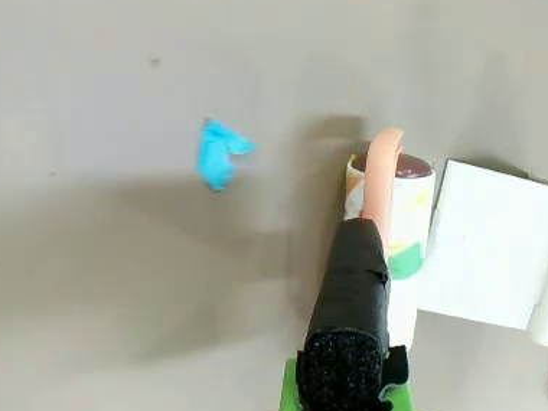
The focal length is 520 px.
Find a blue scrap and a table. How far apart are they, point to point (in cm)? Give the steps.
Blue scrap: at (219, 152), depth ≈ 21.8 cm
Table: at (13, 84), depth ≈ 15.6 cm
Difference across the image ≈ 6.6 cm
Depth difference = 21.8 - 15.6 = 6.2 cm
Distance = √(difference across the image² + depth difference²) = √(6.6² + 6.2²) = 9.1 cm
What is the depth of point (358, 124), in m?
0.266
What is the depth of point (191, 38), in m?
0.194
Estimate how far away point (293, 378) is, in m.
0.134
